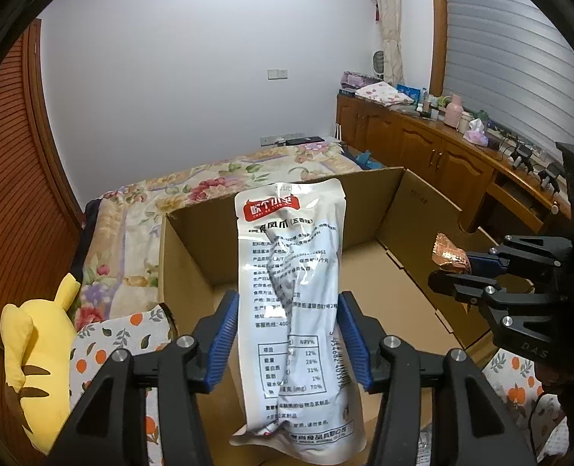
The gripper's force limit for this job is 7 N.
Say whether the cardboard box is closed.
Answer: No, it's open.
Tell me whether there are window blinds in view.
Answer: Yes, there are.
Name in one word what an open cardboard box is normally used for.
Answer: Storage
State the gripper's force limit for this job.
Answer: The gripper's force limit is 7 N.
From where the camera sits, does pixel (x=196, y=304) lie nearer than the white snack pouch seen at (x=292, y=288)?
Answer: Nope
